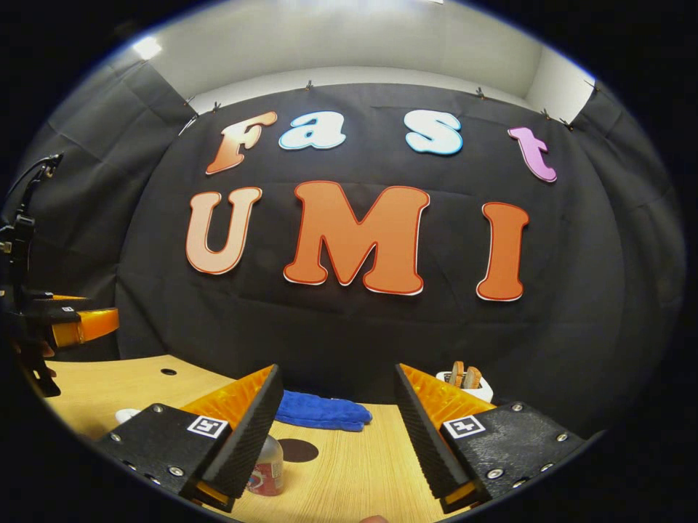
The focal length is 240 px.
Relative to the camera, is the spot at (453, 274) nearer than the spot at (438, 141)? Answer yes or no.
yes

Judge whether the blue cloth at (322, 411) lies more than 0.2m away from the camera. Answer yes or no.
yes

Seen from the camera, which is farther off, the spot at (273, 204) or the spot at (499, 351)?
Probably the spot at (273, 204).

Is the spot at (392, 162) more than 1m from where the picture was taken? Answer yes or no.
no

how far away is the spot at (386, 244) from the camera in this shot
The camera is 0.566m from the spot at (386, 244).

What's the depth to the spot at (196, 269)?
It's 0.628m away.

